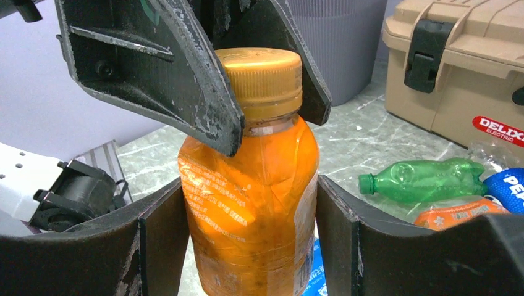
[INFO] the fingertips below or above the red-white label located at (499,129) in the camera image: below
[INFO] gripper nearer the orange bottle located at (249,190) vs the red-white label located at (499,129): the orange bottle
